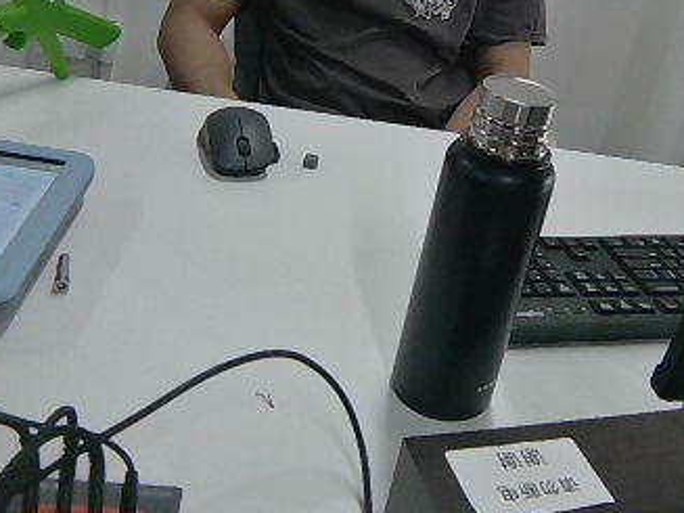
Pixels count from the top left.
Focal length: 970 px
If someone looks at this photo as it is, which side, left or right, should they search for the keyboard @ column 593, row 290? right
Pushing the keyboard @ column 593, row 290 from its right side in the image, would it travel toward the edge or the middle of the photo? the middle
